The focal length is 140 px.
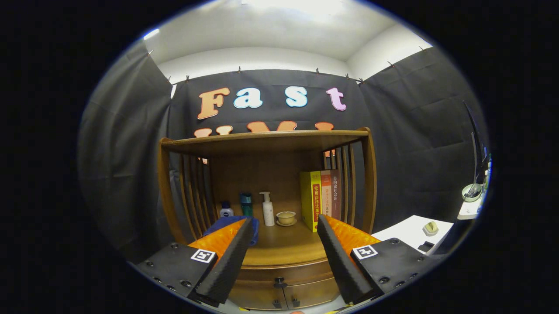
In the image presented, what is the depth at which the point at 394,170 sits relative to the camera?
99.3 centimetres

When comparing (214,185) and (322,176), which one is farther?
(214,185)

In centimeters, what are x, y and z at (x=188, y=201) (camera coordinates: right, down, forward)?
(-33.2, 15.8, 40.8)

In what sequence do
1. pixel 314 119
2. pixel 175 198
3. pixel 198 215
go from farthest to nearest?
pixel 314 119 → pixel 175 198 → pixel 198 215

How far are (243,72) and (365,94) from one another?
1471 mm

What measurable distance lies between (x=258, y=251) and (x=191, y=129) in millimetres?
1142

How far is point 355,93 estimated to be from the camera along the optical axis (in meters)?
1.352

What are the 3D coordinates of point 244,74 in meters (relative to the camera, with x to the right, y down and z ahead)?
(-0.417, -1.089, 1.223)

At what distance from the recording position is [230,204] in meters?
0.623

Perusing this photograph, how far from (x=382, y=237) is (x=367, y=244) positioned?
0.721m

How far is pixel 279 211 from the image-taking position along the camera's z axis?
647 mm

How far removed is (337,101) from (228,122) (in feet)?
3.613

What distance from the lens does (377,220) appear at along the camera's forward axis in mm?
1041

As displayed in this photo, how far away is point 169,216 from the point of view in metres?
0.256

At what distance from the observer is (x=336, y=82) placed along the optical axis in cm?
137.0

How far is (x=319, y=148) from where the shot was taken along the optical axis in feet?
1.925

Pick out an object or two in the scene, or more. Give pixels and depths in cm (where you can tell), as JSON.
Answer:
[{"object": "small bottle", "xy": [226, 209], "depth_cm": 58.1}, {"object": "pump bottle", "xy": [267, 209], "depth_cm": 59.9}, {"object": "teal bottle", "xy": [246, 204], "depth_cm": 58.9}, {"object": "saucer", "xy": [286, 224], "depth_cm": 57.3}, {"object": "drawer", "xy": [286, 275]}, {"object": "countertop", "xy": [286, 246], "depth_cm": 40.9}]

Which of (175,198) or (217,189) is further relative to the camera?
(175,198)
